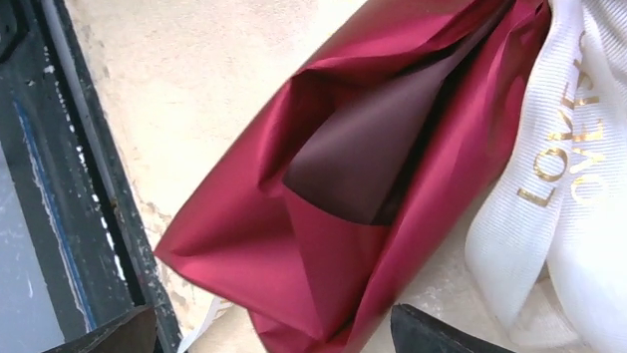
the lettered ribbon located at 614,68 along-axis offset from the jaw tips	35 mm.
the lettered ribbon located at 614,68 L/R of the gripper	Right.
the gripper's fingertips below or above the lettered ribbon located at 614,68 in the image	Below.
